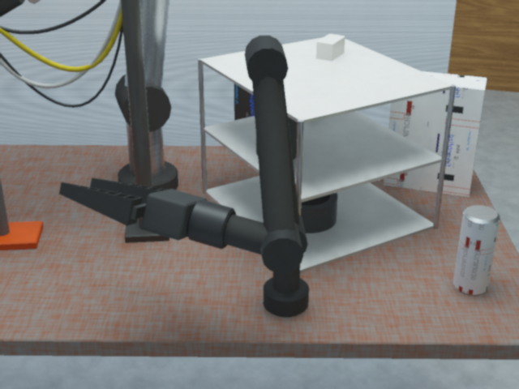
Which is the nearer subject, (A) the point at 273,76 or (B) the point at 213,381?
(A) the point at 273,76

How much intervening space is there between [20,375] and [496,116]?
8.728ft

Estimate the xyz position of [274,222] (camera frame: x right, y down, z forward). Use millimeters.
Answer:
(19, 35, 970)

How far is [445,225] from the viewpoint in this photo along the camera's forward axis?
1.38m

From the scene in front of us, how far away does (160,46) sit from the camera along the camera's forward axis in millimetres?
1360

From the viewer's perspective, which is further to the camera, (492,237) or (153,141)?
(153,141)

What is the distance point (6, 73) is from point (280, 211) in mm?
1153

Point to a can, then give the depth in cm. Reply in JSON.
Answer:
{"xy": [476, 250], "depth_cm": 115.0}

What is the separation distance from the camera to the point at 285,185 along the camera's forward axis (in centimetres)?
97.2

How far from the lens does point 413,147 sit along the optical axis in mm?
1347

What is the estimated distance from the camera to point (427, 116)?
56.18 inches

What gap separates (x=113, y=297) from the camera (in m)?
1.19

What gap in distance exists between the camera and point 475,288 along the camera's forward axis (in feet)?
3.87

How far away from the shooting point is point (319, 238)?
132.9cm

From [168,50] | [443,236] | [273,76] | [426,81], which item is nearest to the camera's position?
[273,76]

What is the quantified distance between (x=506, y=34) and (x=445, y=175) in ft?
9.32

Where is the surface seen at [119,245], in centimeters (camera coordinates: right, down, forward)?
(-23.8, 8.6, 132.0)

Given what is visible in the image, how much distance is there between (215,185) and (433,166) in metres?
0.42
